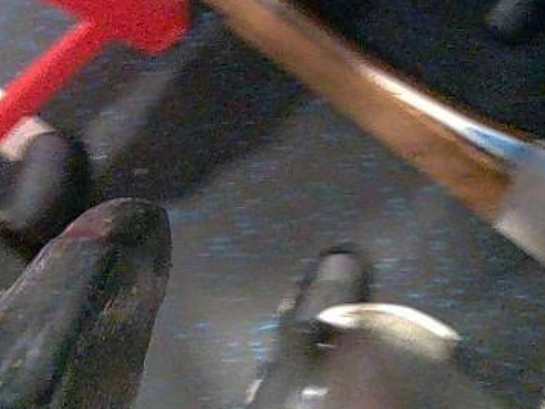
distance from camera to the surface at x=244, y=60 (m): 0.623
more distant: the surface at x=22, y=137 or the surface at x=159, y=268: surface at x=22, y=137
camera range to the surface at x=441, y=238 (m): 0.613
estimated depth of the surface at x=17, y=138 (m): 0.650
